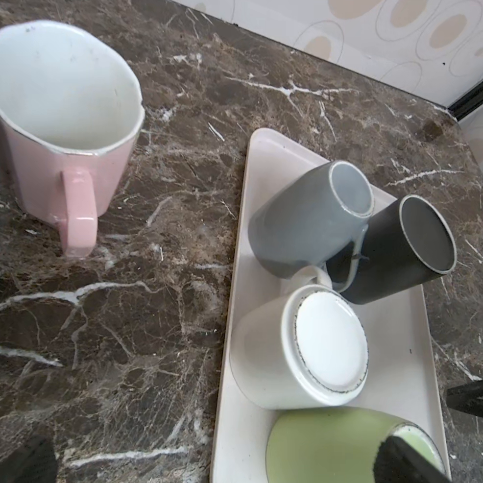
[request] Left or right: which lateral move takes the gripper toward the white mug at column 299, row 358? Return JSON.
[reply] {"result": "right"}
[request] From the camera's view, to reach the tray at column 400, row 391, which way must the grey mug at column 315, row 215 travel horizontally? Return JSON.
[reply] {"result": "right"}
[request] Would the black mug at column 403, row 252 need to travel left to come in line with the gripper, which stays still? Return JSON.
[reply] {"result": true}
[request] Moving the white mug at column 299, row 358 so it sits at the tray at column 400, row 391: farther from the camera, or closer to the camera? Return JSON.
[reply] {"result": "farther"}
